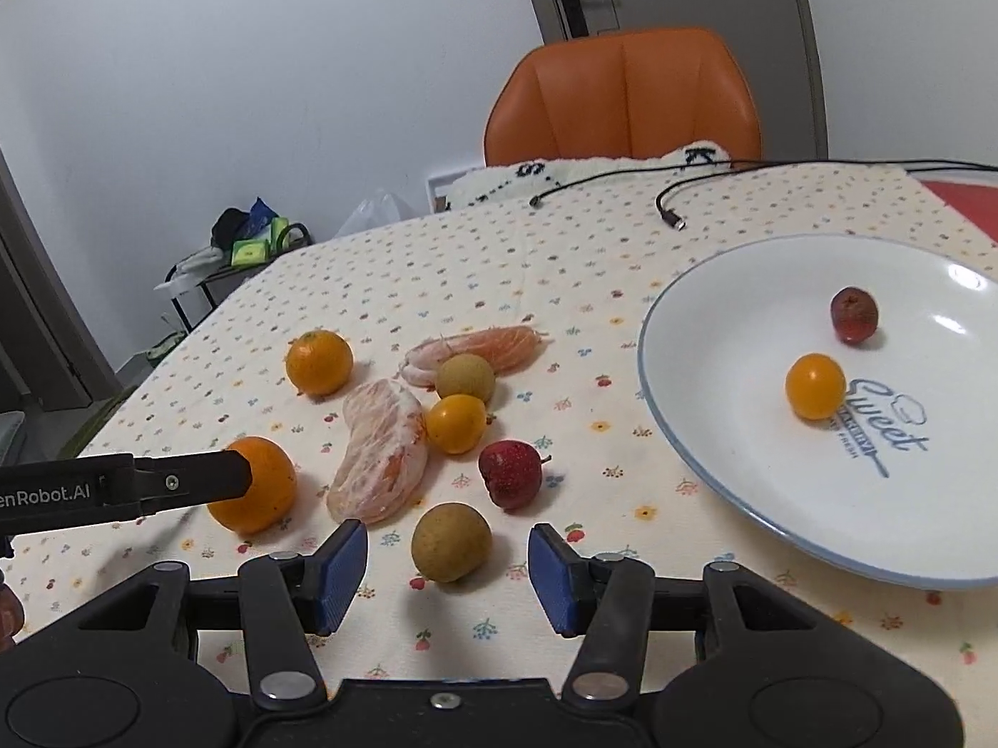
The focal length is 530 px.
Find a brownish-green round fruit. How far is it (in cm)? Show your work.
Position in the image: (452, 542)
Opposite edges: (413, 560), (487, 523)
Size in the image = √((487 - 413)² + (560 - 523)²) = 83 px
Actual size ≈ 2.7 cm
Depth = focal length · actual size / size in the image = 530 · 2.7 / 83 = 17.2 cm
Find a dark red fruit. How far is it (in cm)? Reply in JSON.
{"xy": [853, 314], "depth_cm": 18.3}
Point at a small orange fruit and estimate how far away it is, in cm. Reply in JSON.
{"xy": [816, 386], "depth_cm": 16.0}
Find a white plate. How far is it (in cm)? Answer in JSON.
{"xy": [716, 477], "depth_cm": 13.1}
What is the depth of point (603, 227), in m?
0.39
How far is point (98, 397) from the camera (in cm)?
249.4
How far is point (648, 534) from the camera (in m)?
0.17
